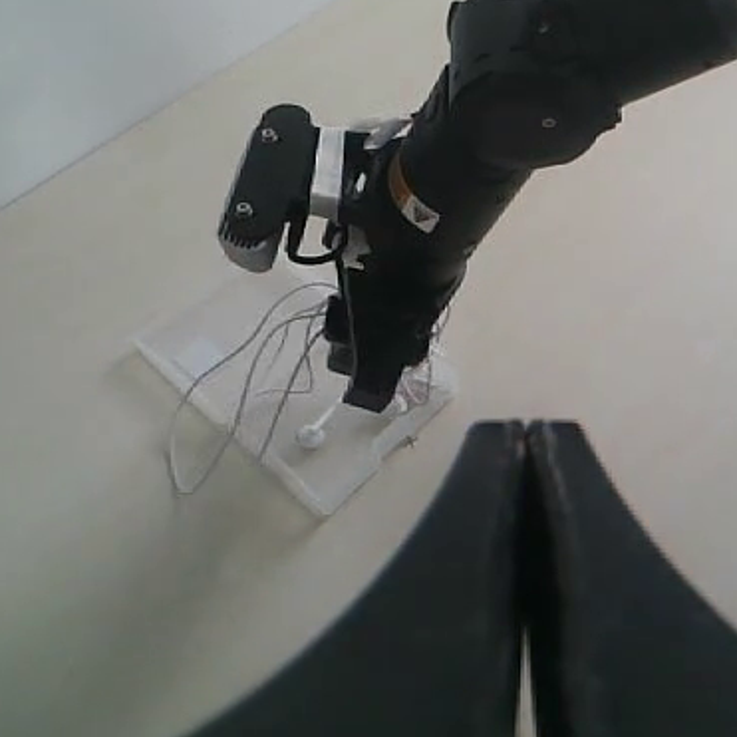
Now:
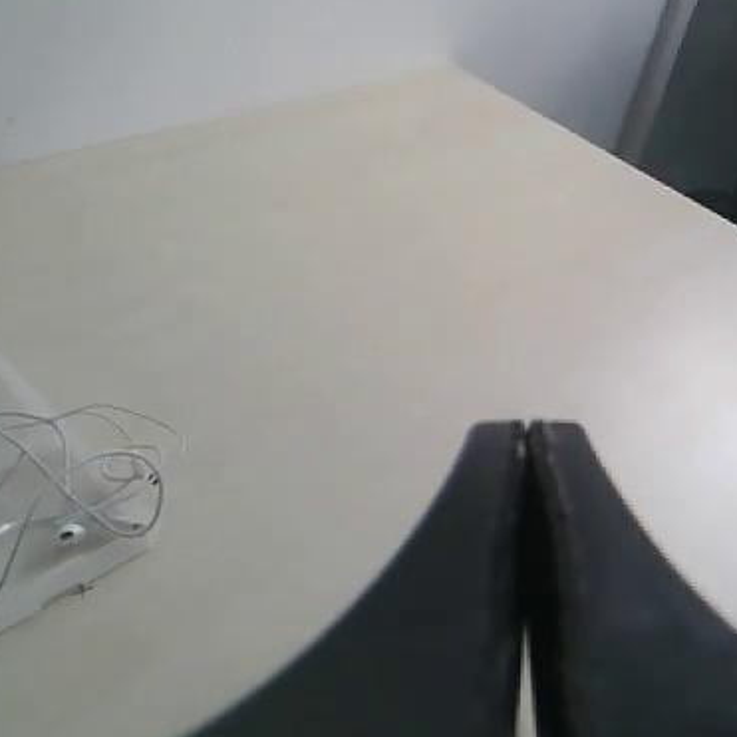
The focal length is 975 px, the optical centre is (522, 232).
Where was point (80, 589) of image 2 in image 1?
[409, 440]
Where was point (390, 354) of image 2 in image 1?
[618, 171]
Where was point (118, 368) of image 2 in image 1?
hidden
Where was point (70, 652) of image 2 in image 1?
[416, 495]
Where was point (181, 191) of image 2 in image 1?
[385, 52]
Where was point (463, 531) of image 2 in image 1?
on the gripper
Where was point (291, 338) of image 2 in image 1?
hidden
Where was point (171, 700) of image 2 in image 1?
hidden
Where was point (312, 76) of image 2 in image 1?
out of view
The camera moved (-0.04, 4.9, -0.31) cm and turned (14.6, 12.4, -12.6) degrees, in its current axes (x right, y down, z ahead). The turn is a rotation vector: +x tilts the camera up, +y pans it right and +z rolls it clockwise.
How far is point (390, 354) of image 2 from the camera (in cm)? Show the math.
Match in image 1: (618, 171)
Lens distortion: small
Without the rotation = (618, 171) rotated by (-14.6, -12.4, 12.6) degrees = (390, 420)
Disparity in y = 420 - 354 = 66 px
Pixels from centre = 420 - 232 = 188 px
Depth = (focal length * move down - pixels from centre * move ahead) / disparity = (975 * 4.9 - 188 * (-0.31)) / 66 = (4777.5 - (-58.28)) / 66 = 4835.78 / 66 = 73.3 cm
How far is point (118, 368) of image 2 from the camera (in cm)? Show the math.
Match in image 1: hidden, so can't triangulate
Depth by eye ~ 63.7 cm
